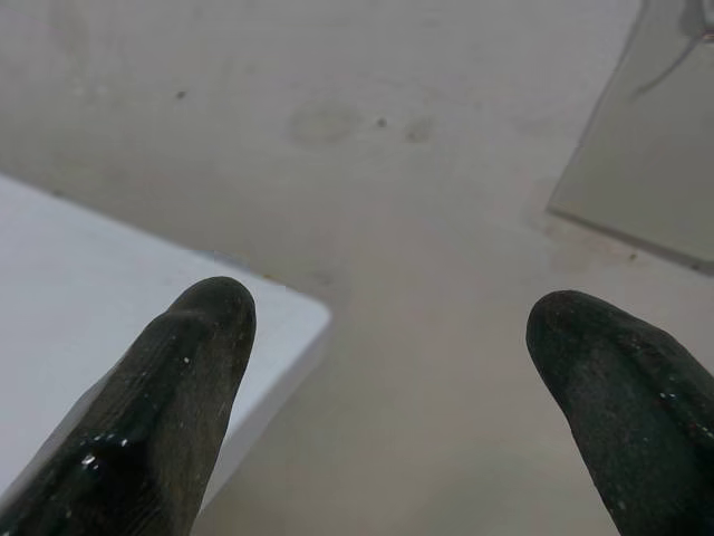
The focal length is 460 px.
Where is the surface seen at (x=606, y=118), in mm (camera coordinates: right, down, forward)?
(212, -127, 383)

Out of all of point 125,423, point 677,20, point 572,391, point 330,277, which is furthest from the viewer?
point 330,277

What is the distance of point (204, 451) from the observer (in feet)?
0.249

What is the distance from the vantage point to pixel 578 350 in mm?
83

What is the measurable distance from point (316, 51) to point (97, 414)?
44.2 centimetres

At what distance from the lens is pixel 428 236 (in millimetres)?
470

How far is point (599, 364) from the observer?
7.7cm

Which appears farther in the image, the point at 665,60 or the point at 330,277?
the point at 330,277

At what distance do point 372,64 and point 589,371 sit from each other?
1.332 ft

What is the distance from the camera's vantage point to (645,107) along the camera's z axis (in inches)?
14.62

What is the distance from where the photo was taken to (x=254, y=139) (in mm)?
491

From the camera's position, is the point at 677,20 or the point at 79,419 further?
the point at 677,20

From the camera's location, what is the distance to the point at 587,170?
40.1 cm

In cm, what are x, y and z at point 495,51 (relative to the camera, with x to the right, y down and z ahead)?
(11.9, -18.8, 39.1)

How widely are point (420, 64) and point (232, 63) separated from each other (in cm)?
20.0

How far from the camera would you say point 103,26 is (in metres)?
0.530

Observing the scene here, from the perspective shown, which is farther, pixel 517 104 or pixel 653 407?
pixel 517 104

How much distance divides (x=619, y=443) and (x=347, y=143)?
42.1 centimetres

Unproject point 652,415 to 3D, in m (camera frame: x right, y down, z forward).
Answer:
(0.042, 0.021, 0.064)

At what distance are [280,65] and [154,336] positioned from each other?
0.440 m

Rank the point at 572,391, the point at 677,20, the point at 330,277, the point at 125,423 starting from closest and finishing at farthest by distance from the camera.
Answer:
the point at 125,423 < the point at 572,391 < the point at 677,20 < the point at 330,277

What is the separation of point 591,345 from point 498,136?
372 millimetres

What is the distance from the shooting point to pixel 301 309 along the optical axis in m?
0.390
